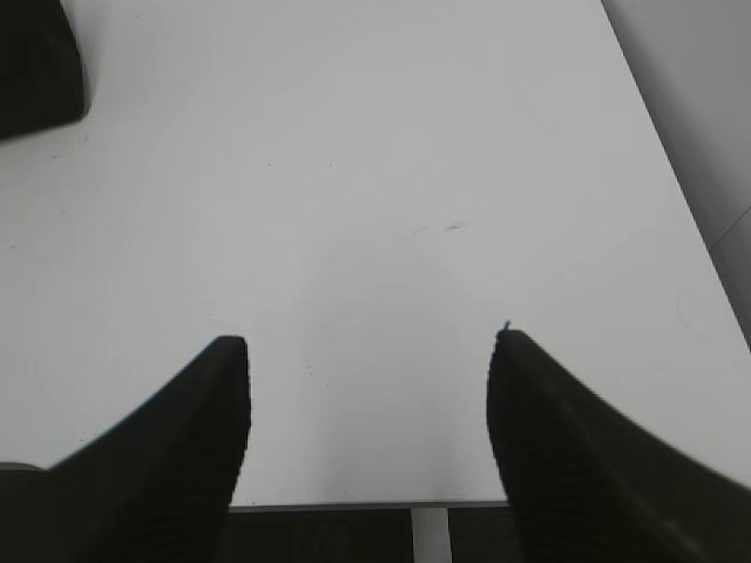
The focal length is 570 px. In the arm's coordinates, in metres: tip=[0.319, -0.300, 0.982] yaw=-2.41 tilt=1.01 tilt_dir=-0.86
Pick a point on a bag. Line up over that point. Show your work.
Bag: at (35, 65)
Where the gripper would land: (352, 531)
Error right in the picture ≈ -0.223 m
Error up in the picture ≈ 0.292 m
Picture right, in the arm's axes = (cos(yaw), sin(yaw)) = (cos(-2.41), sin(-2.41)) = (-0.744, -0.668)
Picture up, in the arm's axes = (-sin(yaw), cos(yaw)) = (0.668, -0.744)
Move = error right × picture right + error up × picture up = -0.223 × (-0.744, -0.668) + 0.292 × (0.668, -0.744) = (0.361, -0.068) m
Target = tip + move = (0.319, -0.300) + (0.361, -0.068) = (0.680, -0.368) m
Length of the move = √(0.361² + (-0.068)²) = 0.367 m
Lined up to begin with (within 0.02 m)? 0.367 ≥ 0.02, so no
